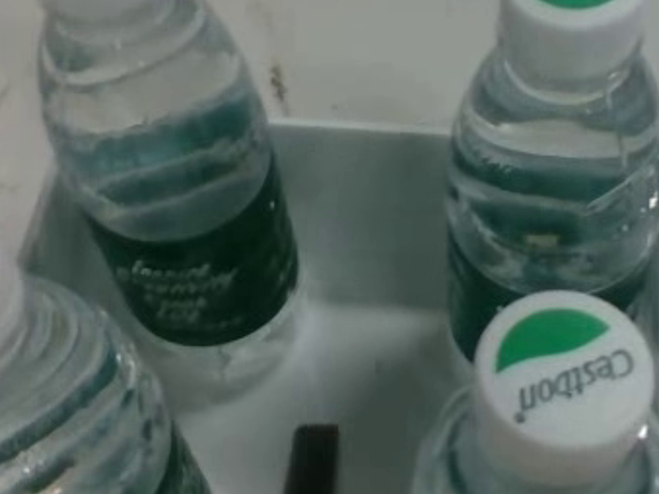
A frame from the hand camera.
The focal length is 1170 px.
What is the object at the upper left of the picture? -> A plastic water bottle
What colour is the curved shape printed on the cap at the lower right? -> Green
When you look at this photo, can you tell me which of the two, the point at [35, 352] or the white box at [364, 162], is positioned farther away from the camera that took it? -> white box at [364, 162]
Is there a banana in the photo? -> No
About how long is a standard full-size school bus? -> About 11 to 12 metres
